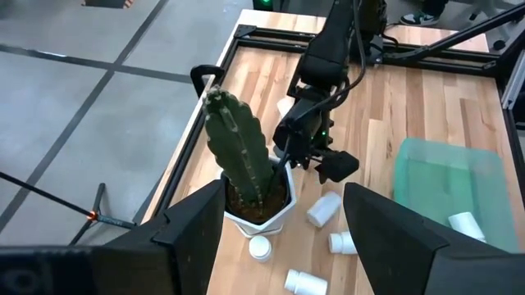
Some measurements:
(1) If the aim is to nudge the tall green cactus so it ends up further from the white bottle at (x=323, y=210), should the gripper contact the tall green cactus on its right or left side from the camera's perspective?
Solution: Right
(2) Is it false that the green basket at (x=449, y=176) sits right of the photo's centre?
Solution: No
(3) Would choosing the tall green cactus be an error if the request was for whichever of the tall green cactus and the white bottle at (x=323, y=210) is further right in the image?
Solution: Yes
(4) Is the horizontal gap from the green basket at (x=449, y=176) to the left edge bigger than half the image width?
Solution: Yes
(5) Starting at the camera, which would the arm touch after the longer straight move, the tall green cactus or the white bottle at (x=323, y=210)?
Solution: The white bottle
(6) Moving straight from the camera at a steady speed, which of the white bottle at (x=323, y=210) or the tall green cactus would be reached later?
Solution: The white bottle
